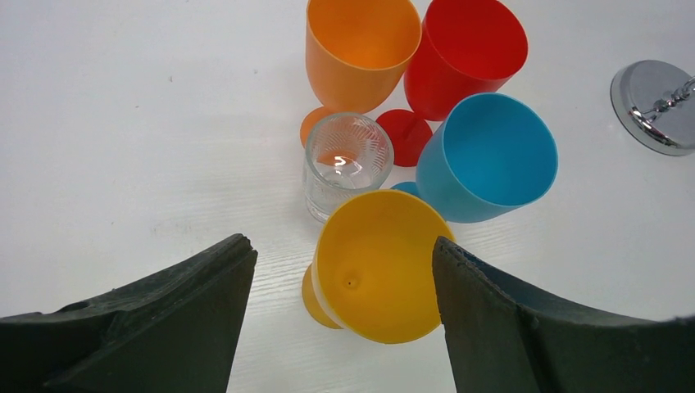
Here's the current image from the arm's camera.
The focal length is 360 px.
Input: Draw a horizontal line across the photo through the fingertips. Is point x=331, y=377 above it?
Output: Nope
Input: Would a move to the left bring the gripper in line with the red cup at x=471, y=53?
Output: Nope
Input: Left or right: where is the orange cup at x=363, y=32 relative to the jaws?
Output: right
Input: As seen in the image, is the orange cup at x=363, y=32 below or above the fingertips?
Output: Above
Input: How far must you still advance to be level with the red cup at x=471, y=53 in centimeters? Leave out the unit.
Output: 20
